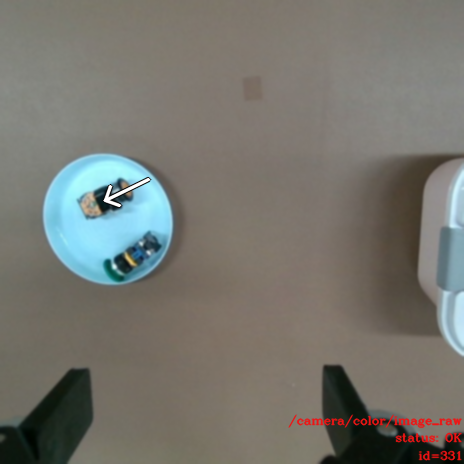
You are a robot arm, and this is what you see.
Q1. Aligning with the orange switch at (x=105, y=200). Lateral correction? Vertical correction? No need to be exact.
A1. Left 16 cm, up 7 cm

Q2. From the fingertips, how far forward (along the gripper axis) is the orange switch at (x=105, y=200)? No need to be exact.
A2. 37 cm

